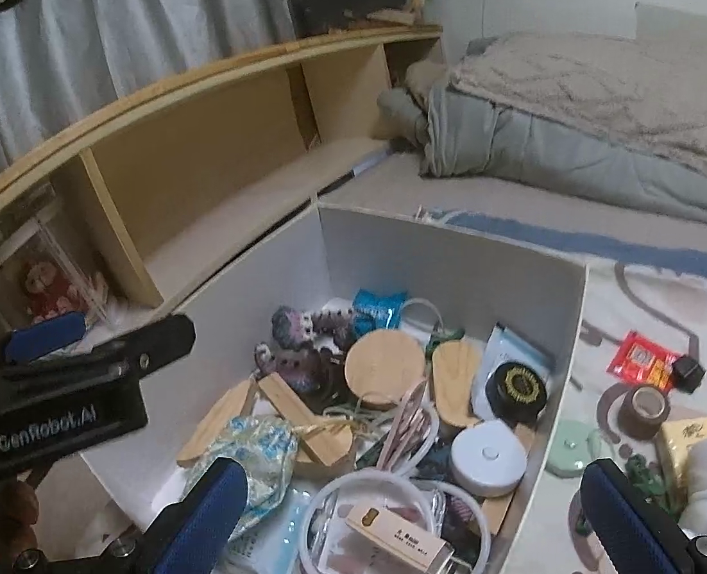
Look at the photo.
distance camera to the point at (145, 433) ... 26.1 centimetres
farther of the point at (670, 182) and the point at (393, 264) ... the point at (670, 182)
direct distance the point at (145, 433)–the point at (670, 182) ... 79.1 centimetres
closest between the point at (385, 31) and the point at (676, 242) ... the point at (676, 242)
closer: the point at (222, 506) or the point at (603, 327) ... the point at (222, 506)
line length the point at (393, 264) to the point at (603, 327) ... 22.1 centimetres
